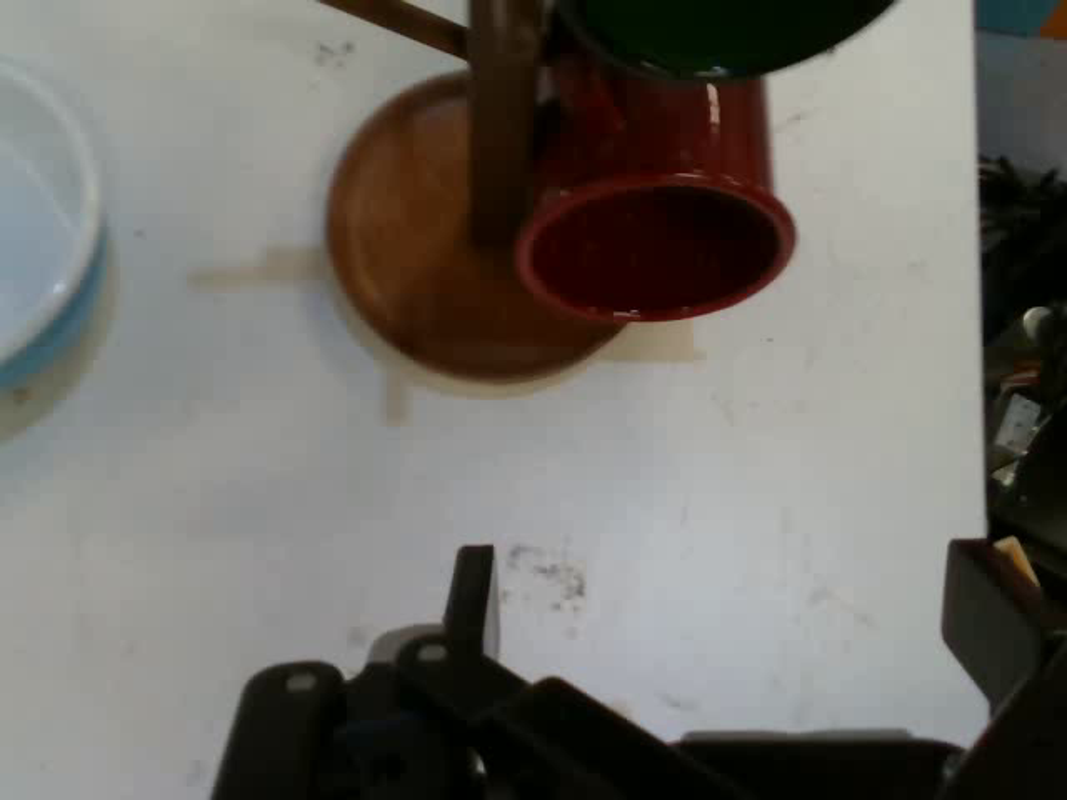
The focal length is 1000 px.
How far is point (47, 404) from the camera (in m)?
0.436
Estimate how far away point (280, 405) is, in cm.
43.7
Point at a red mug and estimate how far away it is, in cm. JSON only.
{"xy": [657, 224], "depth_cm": 41.5}
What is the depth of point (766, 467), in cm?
43.2
